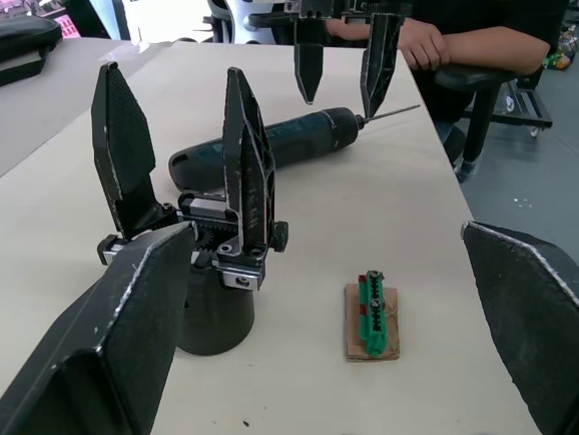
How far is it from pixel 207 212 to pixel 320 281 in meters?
0.09

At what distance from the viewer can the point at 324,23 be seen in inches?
11.95

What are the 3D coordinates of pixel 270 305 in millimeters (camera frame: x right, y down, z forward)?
(-11, 52, 236)

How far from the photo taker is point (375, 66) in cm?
28.3

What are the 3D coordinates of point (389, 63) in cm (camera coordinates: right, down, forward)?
(7.3, -11.3, 28.4)

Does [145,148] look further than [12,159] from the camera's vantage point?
No

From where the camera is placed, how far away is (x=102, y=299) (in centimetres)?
6.5

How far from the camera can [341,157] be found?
1.226ft

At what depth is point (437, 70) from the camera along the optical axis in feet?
2.53

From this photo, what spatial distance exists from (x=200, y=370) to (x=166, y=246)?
0.14 meters

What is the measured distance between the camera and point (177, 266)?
8.8 centimetres

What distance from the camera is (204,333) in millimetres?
191

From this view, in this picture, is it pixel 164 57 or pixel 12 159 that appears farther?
pixel 164 57

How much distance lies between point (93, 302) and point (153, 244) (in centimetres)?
1.7

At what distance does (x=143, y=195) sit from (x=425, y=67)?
74.8cm

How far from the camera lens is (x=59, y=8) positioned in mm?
899

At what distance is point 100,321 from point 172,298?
2.3cm

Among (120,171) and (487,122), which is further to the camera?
(487,122)

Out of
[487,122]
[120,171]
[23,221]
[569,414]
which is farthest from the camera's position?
[487,122]

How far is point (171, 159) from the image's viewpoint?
304mm

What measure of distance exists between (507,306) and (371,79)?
0.796 ft

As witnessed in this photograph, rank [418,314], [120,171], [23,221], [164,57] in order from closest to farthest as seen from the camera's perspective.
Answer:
[120,171] → [418,314] → [23,221] → [164,57]

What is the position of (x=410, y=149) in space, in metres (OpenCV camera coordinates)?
(0.118, -0.066, 0.382)
